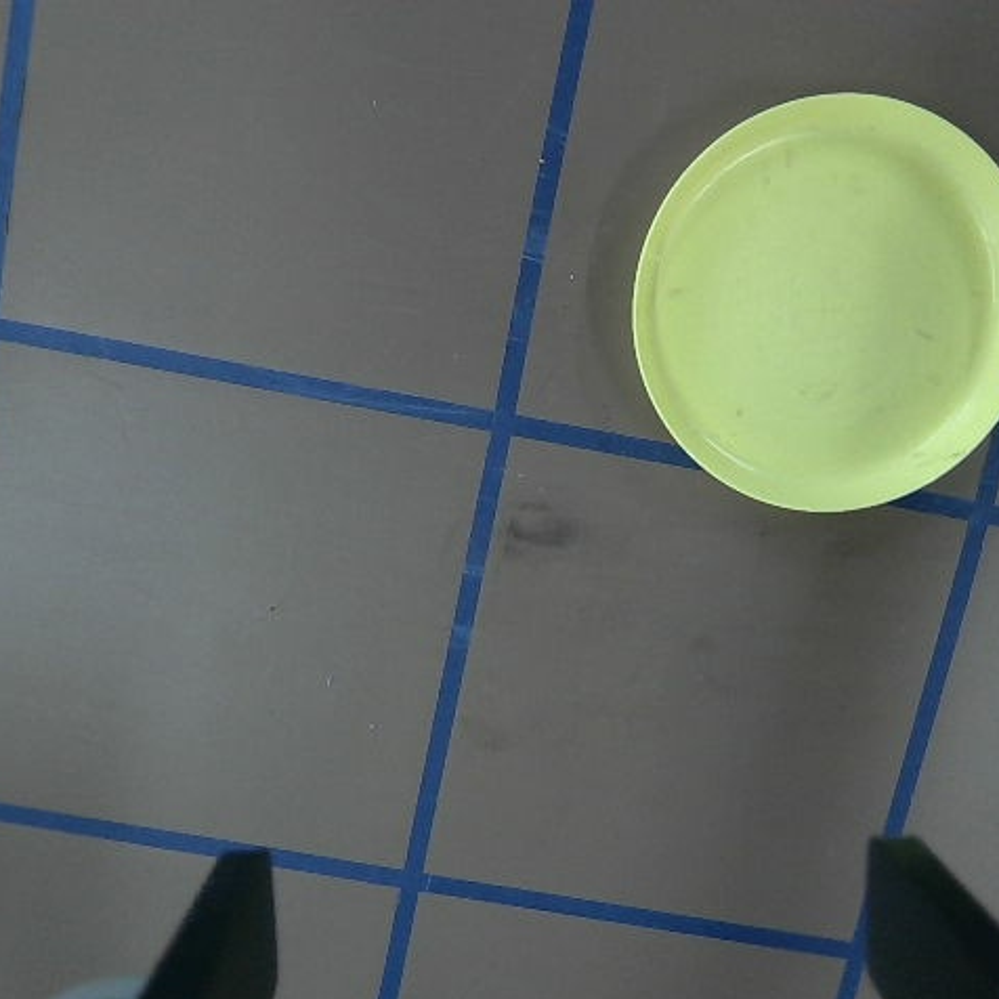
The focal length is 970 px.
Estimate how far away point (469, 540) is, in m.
0.47
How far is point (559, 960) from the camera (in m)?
0.51
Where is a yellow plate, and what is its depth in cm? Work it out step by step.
Pixel: (836, 284)
Opposite edges: (836, 95), (836, 508)
Size in pixels = 508 − 95 = 413 px
Physical size ≈ 18.5 cm
Distance from the camera = focal length × physical size ÷ size in pixels = 970 × 18.5 ÷ 413 = 43.5 cm
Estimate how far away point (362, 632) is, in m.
0.48
